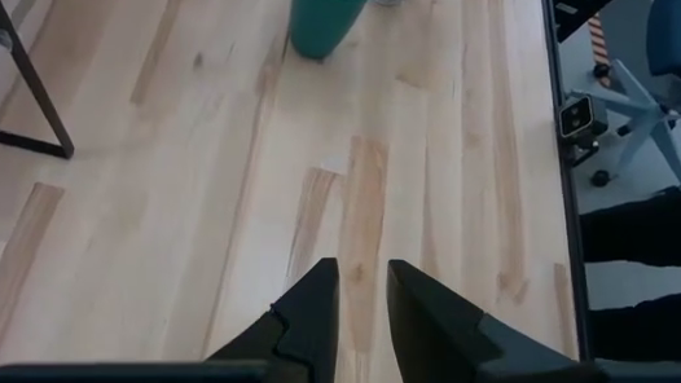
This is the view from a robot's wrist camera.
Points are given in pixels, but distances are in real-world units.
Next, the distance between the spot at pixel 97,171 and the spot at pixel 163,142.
6.1 centimetres
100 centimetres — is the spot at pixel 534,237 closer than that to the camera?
Yes
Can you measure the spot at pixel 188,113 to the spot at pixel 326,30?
16.0 centimetres
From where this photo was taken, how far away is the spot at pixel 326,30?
42.6 centimetres
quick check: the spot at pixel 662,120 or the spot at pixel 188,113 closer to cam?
The spot at pixel 188,113
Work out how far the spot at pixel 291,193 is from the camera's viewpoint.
40.2 centimetres
